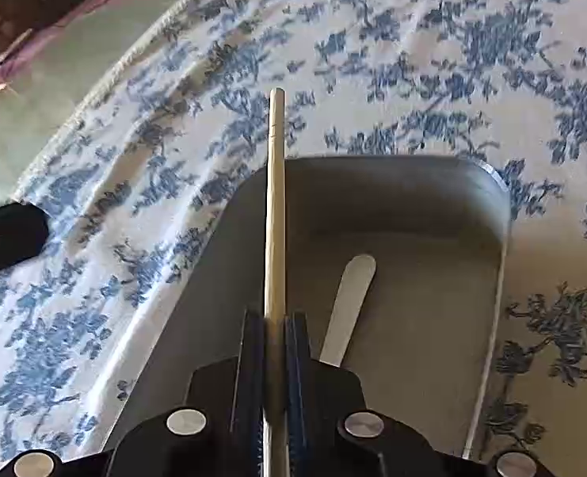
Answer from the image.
measured depth of point (571, 345):
174 millimeters.
true distance point (225, 422) to point (433, 339):
136 millimeters.
point-to-point distance point (434, 399)–point (543, 279):
73 millimeters.
nearest to cam (point (188, 172)|point (543, 279)):
Point (543, 279).
camera proximity point (433, 339) vs point (225, 422):
Point (225, 422).
depth of point (434, 399):
182 millimeters.
camera-to-point (177, 38) distance:
521 millimeters.
